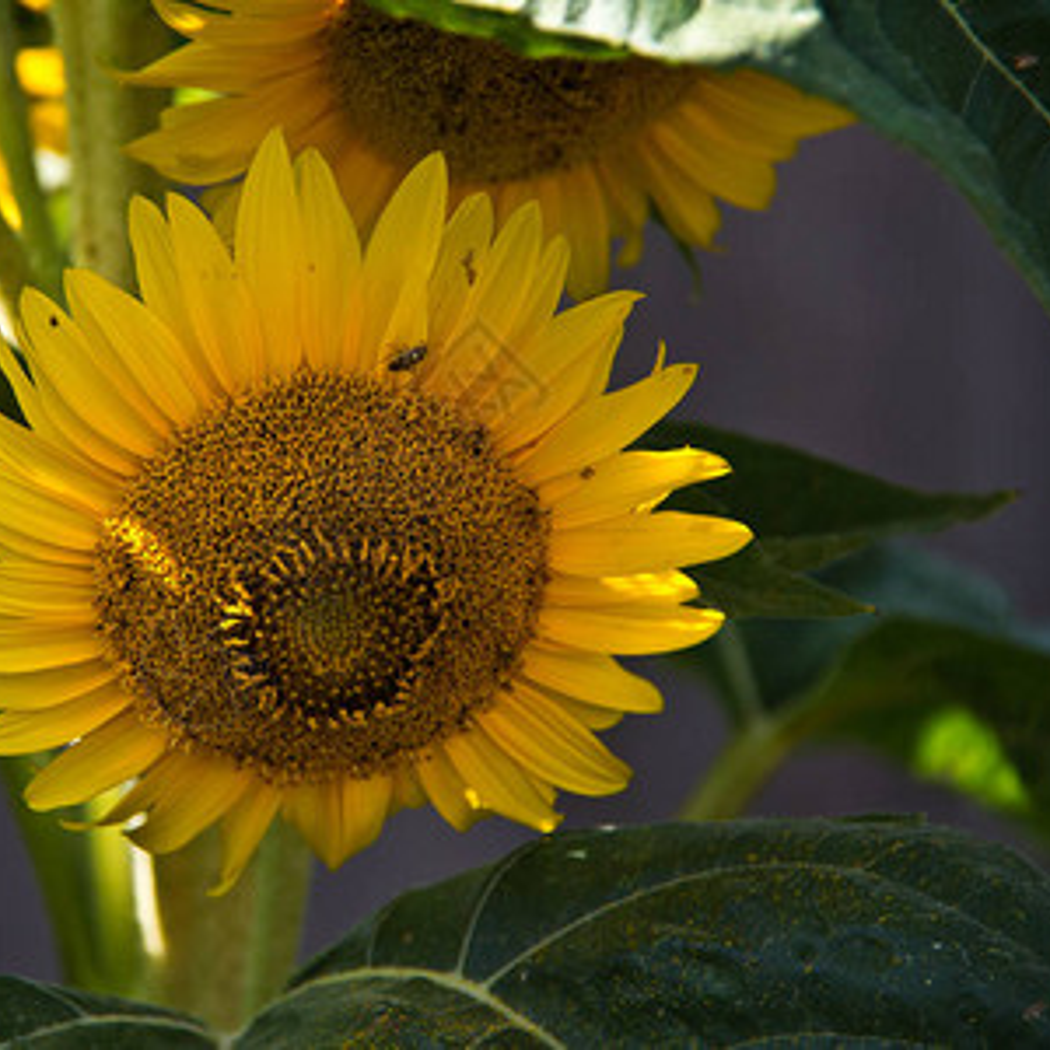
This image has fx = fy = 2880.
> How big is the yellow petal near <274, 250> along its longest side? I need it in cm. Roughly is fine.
approximately 6 cm
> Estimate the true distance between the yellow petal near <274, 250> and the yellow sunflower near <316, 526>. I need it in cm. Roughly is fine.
approximately 7 cm
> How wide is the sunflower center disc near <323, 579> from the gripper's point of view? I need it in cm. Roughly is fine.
approximately 11 cm
